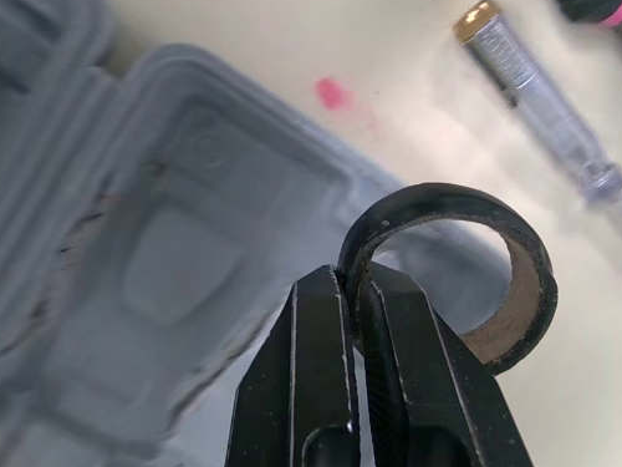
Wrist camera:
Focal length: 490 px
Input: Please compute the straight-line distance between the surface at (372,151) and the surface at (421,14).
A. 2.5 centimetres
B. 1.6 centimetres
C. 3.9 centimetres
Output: C. 3.9 centimetres
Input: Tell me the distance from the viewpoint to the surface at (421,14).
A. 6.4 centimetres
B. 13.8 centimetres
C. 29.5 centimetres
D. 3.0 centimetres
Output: B. 13.8 centimetres
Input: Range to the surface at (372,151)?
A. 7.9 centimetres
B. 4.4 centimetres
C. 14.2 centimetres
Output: C. 14.2 centimetres
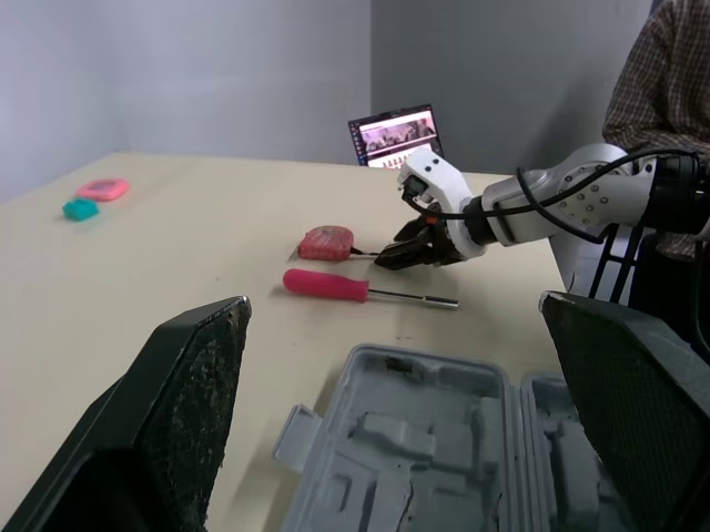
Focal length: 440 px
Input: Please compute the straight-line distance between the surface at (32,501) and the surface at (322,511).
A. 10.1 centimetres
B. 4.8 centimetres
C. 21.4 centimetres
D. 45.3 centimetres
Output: C. 21.4 centimetres
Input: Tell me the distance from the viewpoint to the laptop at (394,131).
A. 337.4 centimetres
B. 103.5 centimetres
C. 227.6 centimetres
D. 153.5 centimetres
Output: B. 103.5 centimetres
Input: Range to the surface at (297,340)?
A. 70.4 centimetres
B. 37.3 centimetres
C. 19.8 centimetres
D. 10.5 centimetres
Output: B. 37.3 centimetres
